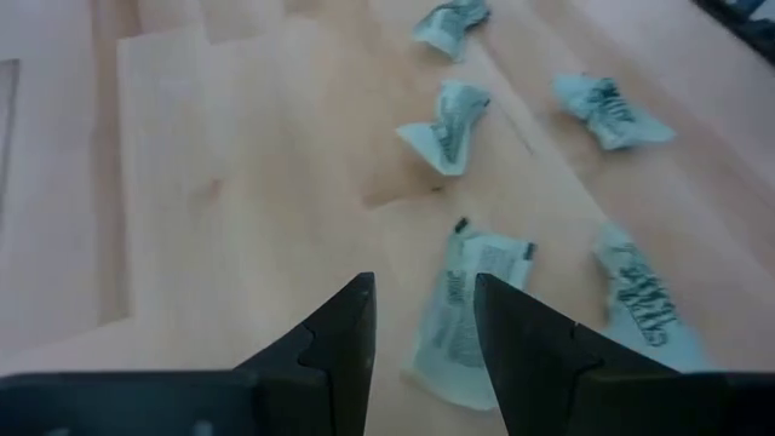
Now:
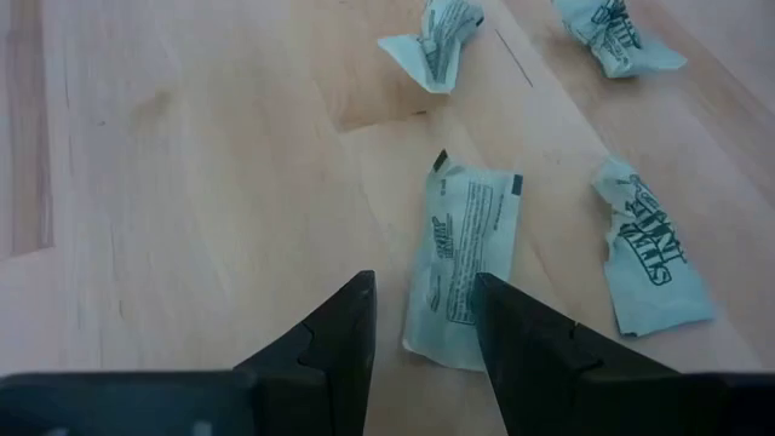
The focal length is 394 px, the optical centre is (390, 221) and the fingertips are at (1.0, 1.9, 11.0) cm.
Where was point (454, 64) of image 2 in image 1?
[465, 145]
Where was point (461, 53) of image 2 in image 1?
[472, 133]
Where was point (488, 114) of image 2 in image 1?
[497, 187]
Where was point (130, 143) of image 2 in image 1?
[189, 223]
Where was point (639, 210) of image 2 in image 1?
[635, 276]
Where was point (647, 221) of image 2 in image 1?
[642, 286]
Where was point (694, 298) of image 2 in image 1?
[689, 358]
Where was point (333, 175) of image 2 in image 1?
[361, 246]
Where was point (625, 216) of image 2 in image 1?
[621, 281]
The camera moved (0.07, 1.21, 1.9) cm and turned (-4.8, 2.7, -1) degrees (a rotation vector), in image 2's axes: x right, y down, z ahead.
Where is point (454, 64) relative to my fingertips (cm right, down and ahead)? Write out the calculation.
Same point in image 1: (465, 145)
Lens distortion: small
With the camera's turn undone = (465, 145) rotated by (4.8, -2.7, 1) degrees = (449, 112)
Shift in y = 112 - 64 = 48 px
Pixels from centre = 112 - 221 = -109 px
Depth = (focal length × move down - pixels from centre × move ahead) / shift = (394 × 1.21 - (-109) × 1.9) / 48 = (476.74 - (-207.1)) / 48 = 683.84 / 48 = 14.2 cm
Right of the camera = (x - centre x) × depth / focal length = (454 - 390) × 14.2 / 394 = 2.3 cm
Down from the camera = (y - centre y) × depth / focal length = (64 - 221) × 14.2 / 394 = -5.7 cm
From the fingertips = (right, down, depth) - fingertips = (2.3, -5.7, 14.2) - (1.0, 1.9, 11.0) = (1.3, -7.6, 3.2) cm
Between the fingers? no
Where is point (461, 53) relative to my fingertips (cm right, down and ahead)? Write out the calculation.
Same point in image 1: (472, 133)
Lens distortion: small
With the camera's turn undone = (472, 133) rotated by (4.8, -2.7, 1) degrees = (456, 100)
Shift in y = 100 - 53 = 47 px
Pixels from centre = 100 - 221 = -121 px
Depth = (focal length × move down - pixels from centre × move ahead) / shift = (394 × 1.21 - (-121) × 1.9) / 47 = (476.74 - (-229.9)) / 47 = 706.64 / 47 = 15.0 cm
Right of the camera = (x - centre x) × depth / focal length = (461 - 390) × 15.0 / 394 = 2.7 cm
Down from the camera = (y - centre y) × depth / focal length = (53 - 221) × 15.0 / 394 = -6.4 cm
From the fingertips = (right, down, depth) - fingertips = (2.7, -6.4, 15.0) - (1.0, 1.9, 11.0) = (1.7, -8.3, 4.0) cm
Between the fingers? no
